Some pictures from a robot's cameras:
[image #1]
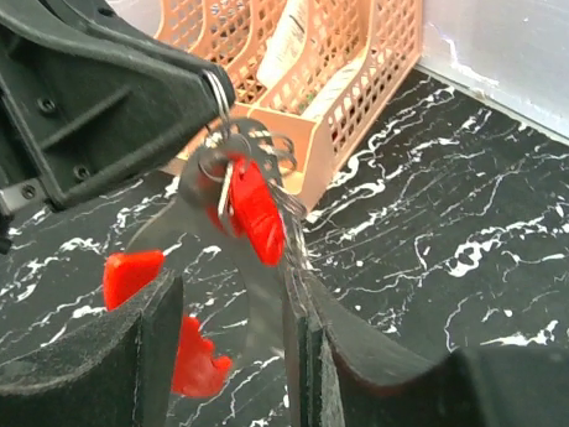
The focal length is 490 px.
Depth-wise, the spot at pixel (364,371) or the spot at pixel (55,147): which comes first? Between the spot at pixel (364,371) and the spot at pixel (55,147), the lens is nearest to the spot at pixel (364,371).
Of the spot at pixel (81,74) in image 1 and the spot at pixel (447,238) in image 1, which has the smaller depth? Looking at the spot at pixel (81,74) in image 1 and the spot at pixel (447,238) in image 1, what sits nearer the lens is the spot at pixel (81,74) in image 1.
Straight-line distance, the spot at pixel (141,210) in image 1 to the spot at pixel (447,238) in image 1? The segment joining the spot at pixel (141,210) in image 1 and the spot at pixel (447,238) in image 1 has a length of 35.4cm.
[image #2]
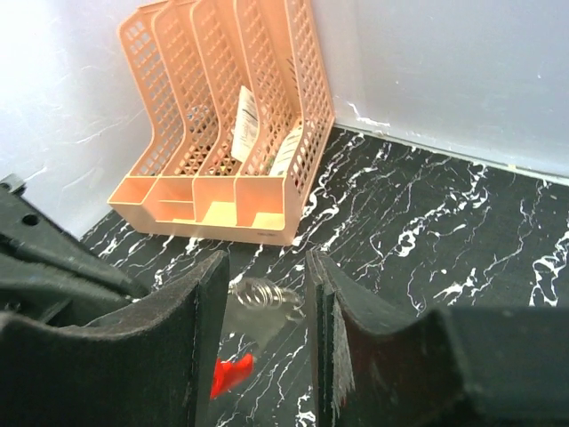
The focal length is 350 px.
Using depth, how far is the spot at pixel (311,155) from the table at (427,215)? The Euclidean distance from the spot at pixel (311,155) to the table at (427,215) measures 21.6cm.
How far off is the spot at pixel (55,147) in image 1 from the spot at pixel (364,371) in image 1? Taking depth into account, the spot at pixel (364,371) in image 1 and the spot at pixel (55,147) in image 1 are 15.7cm apart.
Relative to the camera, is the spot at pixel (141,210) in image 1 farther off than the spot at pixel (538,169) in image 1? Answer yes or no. Yes
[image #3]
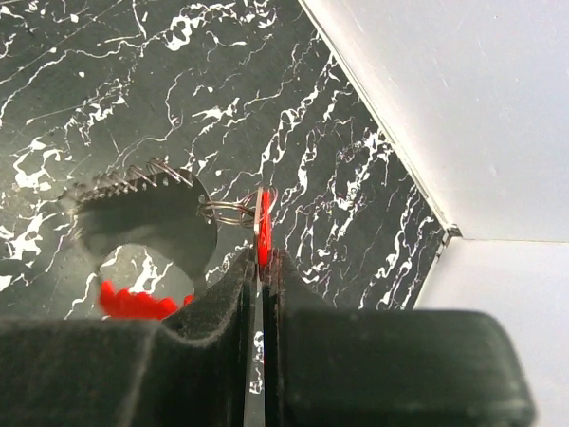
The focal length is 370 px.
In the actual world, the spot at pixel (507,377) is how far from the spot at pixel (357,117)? The distance from the spot at pixel (507,377) to the spot at pixel (357,117) is 55.1cm.
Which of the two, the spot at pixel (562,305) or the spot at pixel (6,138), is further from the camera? Between the spot at pixel (562,305) and the spot at pixel (6,138), the one lying at greater depth is the spot at pixel (562,305).
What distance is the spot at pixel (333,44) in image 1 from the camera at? The estimated depth of the spot at pixel (333,44) in image 1 from the camera is 63.5cm.
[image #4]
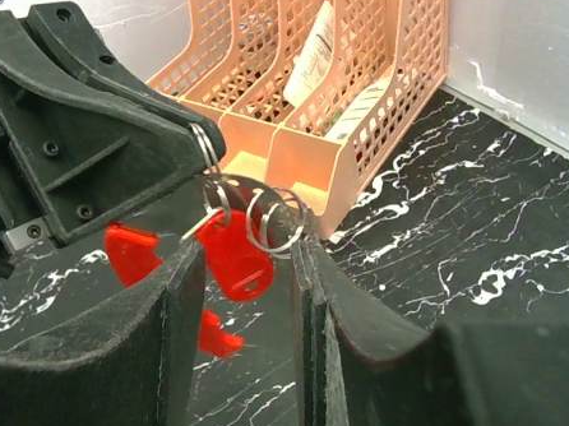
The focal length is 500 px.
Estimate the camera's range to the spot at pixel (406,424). The camera is separated from the spot at pixel (406,424) by 4.9cm.
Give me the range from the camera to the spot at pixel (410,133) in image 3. Looking through the camera, the spot at pixel (410,133) in image 3 is about 60.4cm away.
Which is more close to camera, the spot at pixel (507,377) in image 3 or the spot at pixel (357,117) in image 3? Between the spot at pixel (507,377) in image 3 and the spot at pixel (357,117) in image 3, the one closer to the camera is the spot at pixel (507,377) in image 3.
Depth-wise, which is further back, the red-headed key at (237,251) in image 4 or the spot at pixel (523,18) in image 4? For the red-headed key at (237,251) in image 4 versus the spot at pixel (523,18) in image 4, the deeper object is the spot at pixel (523,18) in image 4.
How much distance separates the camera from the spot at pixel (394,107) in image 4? The distance from the camera to the spot at pixel (394,107) in image 4 is 58.3cm.
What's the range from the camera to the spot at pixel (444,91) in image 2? The spot at pixel (444,91) in image 2 sits 51.8cm from the camera.
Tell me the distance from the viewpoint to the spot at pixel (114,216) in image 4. The depth of the spot at pixel (114,216) in image 4 is 19.5cm.
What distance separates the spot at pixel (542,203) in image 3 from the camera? Relative to the camera, the spot at pixel (542,203) in image 3 sits at a depth of 57.8cm.
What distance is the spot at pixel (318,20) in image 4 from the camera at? In camera coordinates, the spot at pixel (318,20) in image 4 has a depth of 66.5cm.
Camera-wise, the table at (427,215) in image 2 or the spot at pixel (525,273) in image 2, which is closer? The table at (427,215) in image 2 and the spot at pixel (525,273) in image 2 differ in depth, and the closer of them is the spot at pixel (525,273) in image 2.
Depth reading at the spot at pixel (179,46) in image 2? Measured from the camera, the spot at pixel (179,46) in image 2 is 63.1cm away.
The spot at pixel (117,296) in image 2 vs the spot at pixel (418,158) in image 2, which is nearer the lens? Between the spot at pixel (418,158) in image 2 and the spot at pixel (117,296) in image 2, the nearer to the camera turns out to be the spot at pixel (117,296) in image 2.
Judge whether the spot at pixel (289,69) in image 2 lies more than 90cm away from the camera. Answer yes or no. No
